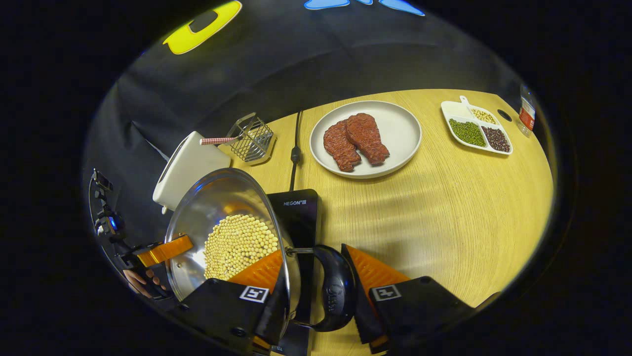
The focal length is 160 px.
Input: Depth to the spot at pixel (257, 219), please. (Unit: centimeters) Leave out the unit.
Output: 19.3
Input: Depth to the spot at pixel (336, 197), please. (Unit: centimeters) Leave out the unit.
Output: 24.0
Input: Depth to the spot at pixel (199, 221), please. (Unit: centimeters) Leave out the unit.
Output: 20.7
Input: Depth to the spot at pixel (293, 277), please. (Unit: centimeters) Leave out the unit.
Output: 8.8
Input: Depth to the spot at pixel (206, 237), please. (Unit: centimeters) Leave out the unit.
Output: 20.8
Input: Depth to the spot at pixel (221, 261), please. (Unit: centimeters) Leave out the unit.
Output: 17.3
